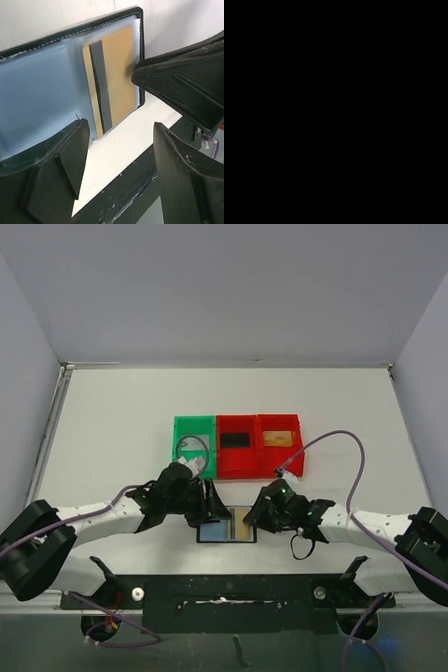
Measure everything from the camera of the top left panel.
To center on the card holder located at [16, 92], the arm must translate left.
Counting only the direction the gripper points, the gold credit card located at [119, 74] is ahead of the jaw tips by 5.9 cm.
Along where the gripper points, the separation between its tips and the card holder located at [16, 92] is 0.9 cm.
